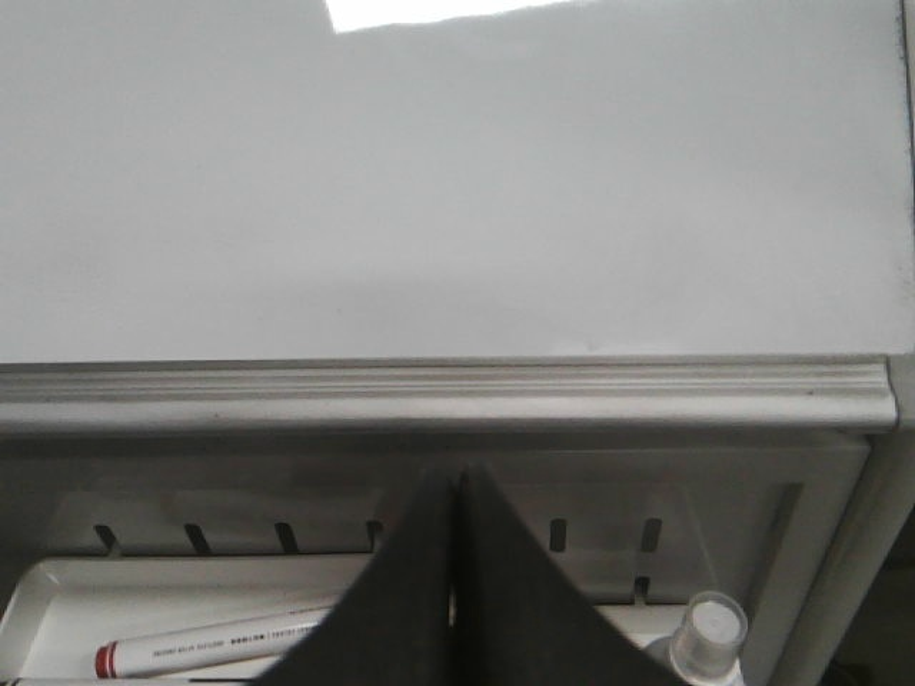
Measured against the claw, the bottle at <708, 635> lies right.
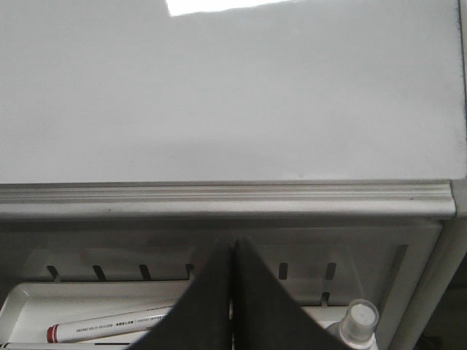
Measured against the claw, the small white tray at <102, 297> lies left.
